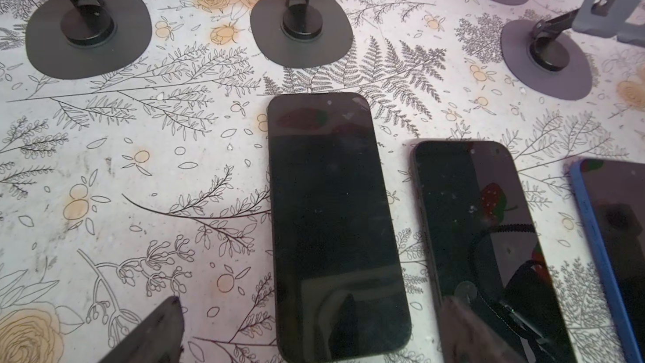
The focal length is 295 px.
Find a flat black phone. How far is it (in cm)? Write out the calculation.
Location: (332, 223)
Endpoints: (272, 234), (390, 216)
Size in pixels = sqrt((390 - 272)^2 + (234 - 216)^2) = 119 px
Actual size: about 7.1 cm
Depth = focal length * actual size / size in pixels = 295 * 7.1 / 119 = 17.6 cm
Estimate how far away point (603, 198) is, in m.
0.202
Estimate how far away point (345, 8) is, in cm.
26.2
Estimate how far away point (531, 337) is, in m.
0.162
